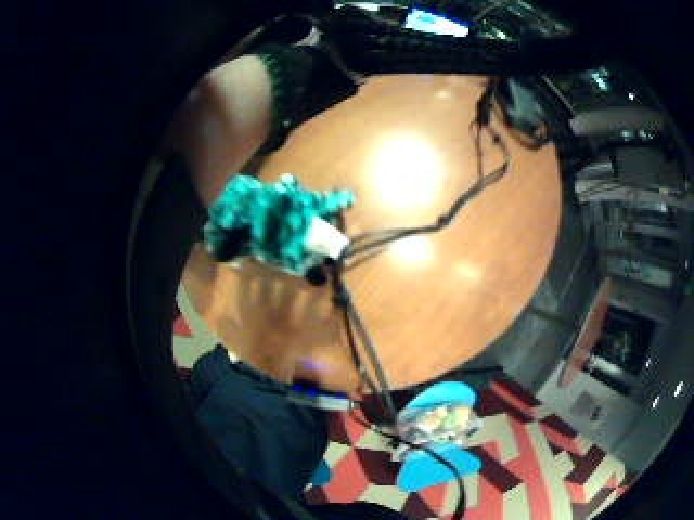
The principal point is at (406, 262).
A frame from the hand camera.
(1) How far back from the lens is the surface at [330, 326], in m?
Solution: Depth: 0.185 m.
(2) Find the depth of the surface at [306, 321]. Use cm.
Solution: 17.6 cm.
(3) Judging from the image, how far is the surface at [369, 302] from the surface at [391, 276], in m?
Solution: Close to 0.039 m.
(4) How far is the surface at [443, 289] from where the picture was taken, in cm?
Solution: Looks like 22.4 cm.
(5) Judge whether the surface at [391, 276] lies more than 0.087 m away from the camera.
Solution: Yes.
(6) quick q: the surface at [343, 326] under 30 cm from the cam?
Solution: Yes.
